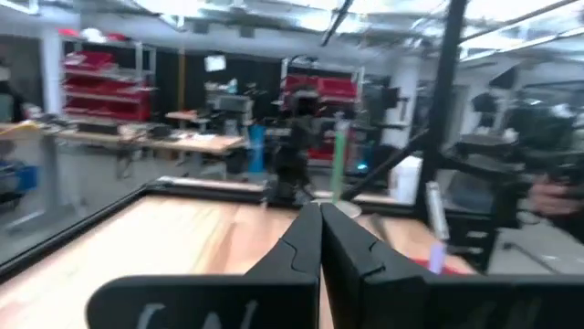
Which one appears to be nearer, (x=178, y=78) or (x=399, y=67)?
(x=178, y=78)

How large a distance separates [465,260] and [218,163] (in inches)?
94.19

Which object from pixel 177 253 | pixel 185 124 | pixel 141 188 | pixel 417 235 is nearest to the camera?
pixel 177 253

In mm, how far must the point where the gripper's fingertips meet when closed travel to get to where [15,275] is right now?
509

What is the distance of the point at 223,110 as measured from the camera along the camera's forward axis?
335.7 centimetres

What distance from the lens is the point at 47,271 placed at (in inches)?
16.44

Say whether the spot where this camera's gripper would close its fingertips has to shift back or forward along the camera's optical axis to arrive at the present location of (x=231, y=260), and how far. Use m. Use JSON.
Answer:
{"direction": "forward", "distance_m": 0.391}

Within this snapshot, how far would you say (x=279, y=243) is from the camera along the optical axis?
74 millimetres

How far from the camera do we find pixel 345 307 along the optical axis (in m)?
0.071

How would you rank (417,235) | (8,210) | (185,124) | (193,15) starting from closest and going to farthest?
(417,235) → (8,210) → (185,124) → (193,15)

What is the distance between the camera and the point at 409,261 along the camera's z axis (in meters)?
0.064

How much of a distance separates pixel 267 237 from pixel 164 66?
4163 mm

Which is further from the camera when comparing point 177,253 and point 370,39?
point 370,39

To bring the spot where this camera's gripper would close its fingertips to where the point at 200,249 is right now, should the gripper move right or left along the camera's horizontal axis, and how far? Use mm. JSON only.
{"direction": "left", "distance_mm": 179}

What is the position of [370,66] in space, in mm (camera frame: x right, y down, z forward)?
(1161, -1538, 4477)

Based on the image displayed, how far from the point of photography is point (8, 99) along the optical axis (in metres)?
2.264

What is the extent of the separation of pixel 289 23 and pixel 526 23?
10.884 feet

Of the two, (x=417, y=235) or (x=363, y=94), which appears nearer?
(x=417, y=235)

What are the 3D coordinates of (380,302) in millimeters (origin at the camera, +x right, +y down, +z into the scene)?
(14, 23, 50)

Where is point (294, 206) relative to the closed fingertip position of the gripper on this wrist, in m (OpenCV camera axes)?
(-0.011, 0.081, 0.663)

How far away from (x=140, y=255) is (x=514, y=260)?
9.994 ft

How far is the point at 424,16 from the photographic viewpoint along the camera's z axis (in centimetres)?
432.6

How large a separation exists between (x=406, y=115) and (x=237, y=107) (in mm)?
2391

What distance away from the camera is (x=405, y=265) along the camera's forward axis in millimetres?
62

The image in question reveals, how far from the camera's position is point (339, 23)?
4375 millimetres

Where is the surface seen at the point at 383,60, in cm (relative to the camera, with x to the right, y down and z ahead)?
(135.8, -162.4, 448.1)
